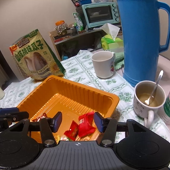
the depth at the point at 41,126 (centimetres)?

7.2

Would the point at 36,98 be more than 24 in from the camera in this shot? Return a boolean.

False

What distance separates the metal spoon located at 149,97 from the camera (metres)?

0.216

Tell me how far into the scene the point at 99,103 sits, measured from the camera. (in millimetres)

255

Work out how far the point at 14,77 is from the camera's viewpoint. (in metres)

2.564

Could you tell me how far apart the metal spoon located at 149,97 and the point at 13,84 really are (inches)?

30.9

